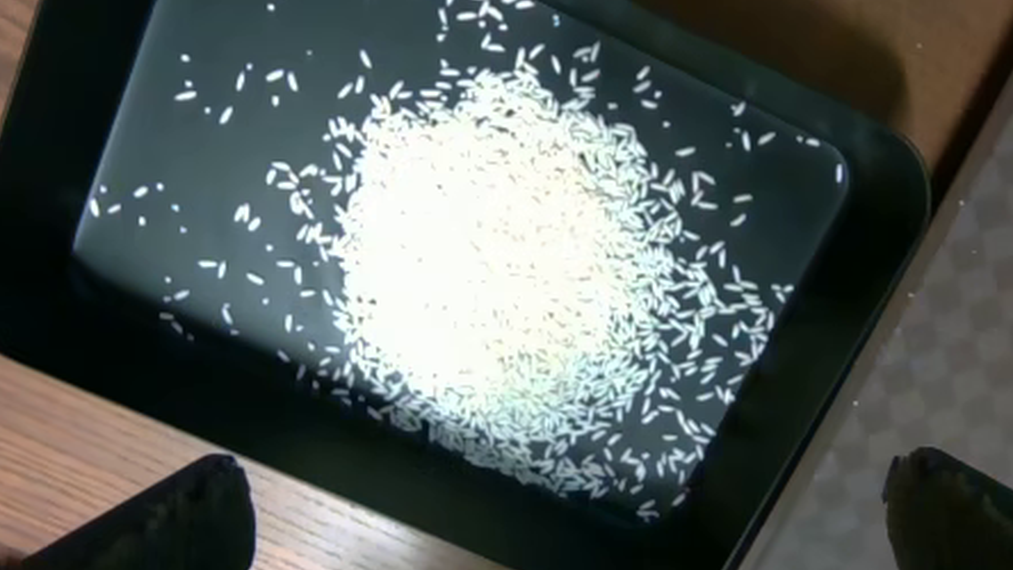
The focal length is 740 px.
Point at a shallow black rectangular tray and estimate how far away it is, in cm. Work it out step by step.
Pixel: (39, 308)
Edges: (29, 46), (835, 382)
Size in the image = √((835 − 29)² + (382 − 46)²) = 873 px
Real size ≈ 27.6 cm
Depth = focal length × real size / size in the image = 740 × 27.6 / 873 = 23.4 cm
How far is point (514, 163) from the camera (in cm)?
26.1
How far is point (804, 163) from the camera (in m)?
0.26
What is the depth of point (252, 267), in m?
0.27
